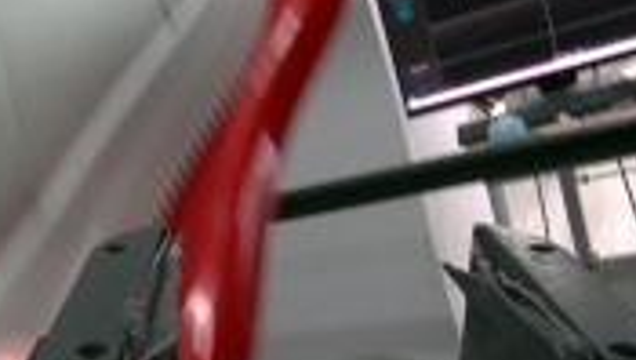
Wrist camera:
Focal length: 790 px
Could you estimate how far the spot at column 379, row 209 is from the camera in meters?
1.73 meters

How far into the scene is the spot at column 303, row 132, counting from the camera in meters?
1.70 meters

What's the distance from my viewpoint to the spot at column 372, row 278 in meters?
1.77 meters

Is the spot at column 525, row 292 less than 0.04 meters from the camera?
no

